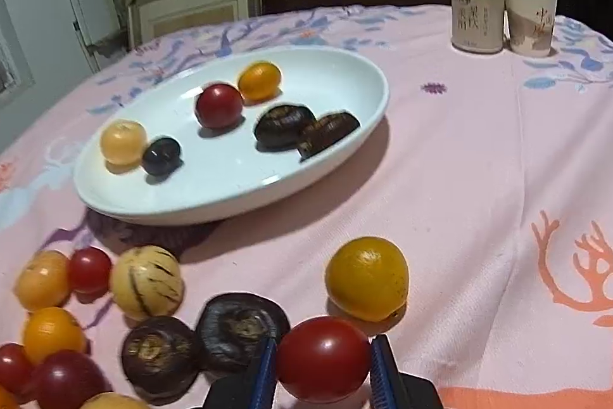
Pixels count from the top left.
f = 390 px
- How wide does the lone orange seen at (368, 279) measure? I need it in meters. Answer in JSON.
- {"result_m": 0.036}
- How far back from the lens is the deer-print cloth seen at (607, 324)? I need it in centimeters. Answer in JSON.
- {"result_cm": 14.9}
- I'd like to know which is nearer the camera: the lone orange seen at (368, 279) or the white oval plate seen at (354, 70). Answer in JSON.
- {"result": "lone orange"}
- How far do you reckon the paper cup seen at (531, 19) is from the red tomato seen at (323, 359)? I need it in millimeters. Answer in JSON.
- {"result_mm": 447}
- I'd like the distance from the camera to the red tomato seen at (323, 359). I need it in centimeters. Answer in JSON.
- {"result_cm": 11.7}
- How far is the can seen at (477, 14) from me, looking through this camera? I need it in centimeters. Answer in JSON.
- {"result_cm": 36.1}
